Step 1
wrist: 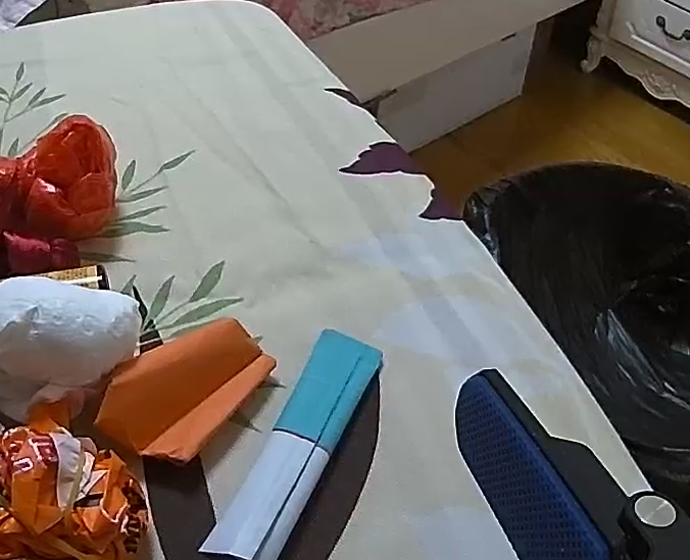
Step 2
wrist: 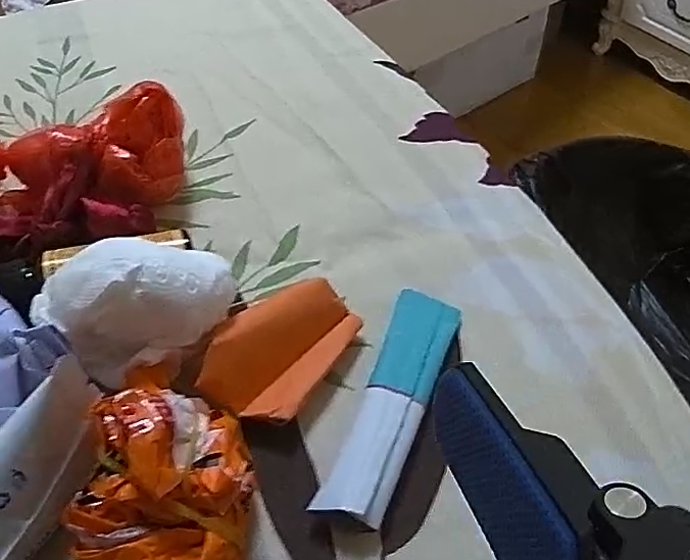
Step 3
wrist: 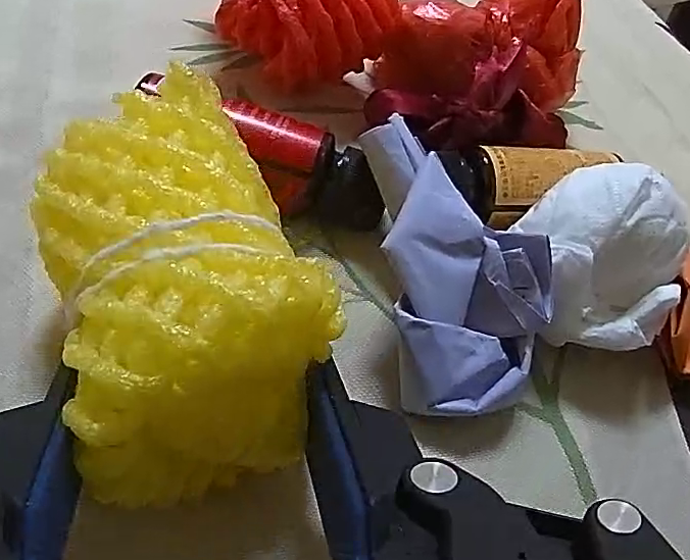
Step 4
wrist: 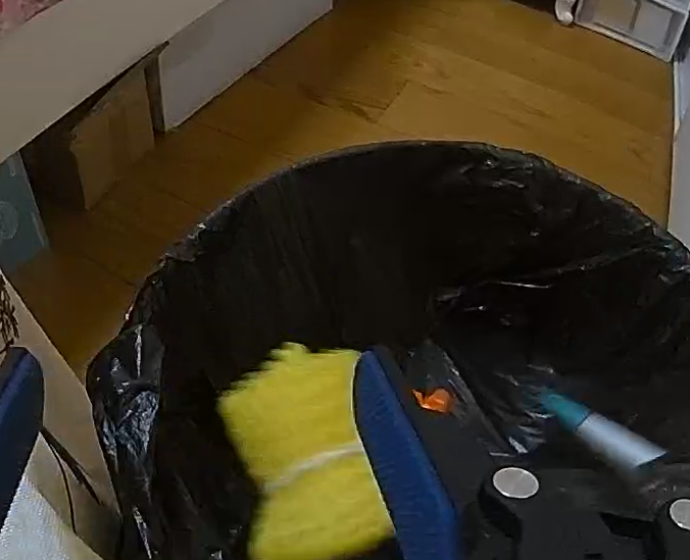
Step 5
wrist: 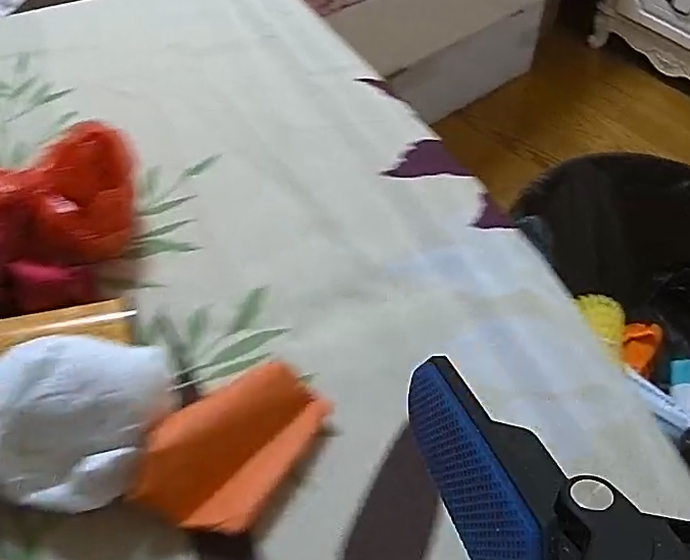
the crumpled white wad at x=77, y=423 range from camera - 13.7 cm
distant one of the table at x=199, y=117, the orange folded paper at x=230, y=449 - the table
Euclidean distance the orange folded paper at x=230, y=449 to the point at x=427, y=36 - 106.5 cm
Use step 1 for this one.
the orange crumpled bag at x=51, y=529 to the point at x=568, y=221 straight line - 41.4 cm
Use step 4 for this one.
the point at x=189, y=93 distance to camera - 111.8 cm
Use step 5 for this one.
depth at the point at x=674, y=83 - 172.6 cm
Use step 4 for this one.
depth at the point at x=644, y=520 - 8.1 cm
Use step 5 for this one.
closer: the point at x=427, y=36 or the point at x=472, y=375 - the point at x=472, y=375
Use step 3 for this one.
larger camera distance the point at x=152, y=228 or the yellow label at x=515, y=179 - the yellow label at x=515, y=179
